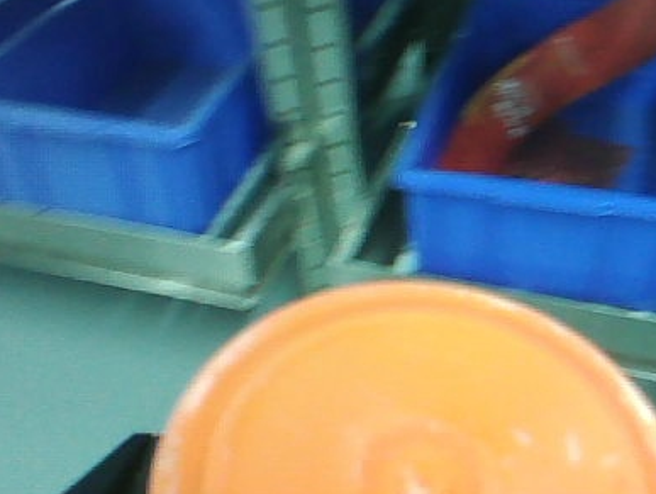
pixel (589, 121) distance from lens (feet):
4.4
pixel (473, 455) distance from lens (feet):
0.3
pixel (73, 31) distance from lens (feet):
4.4
